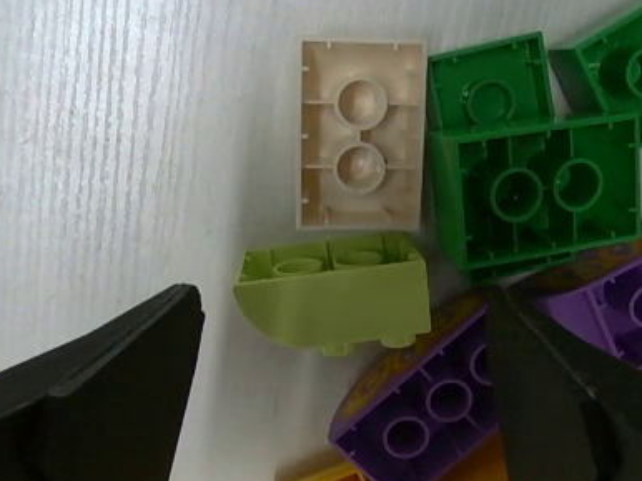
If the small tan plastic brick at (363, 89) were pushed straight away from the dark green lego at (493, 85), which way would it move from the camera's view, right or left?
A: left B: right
A: left
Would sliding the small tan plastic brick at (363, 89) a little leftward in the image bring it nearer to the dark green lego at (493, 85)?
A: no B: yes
A: no
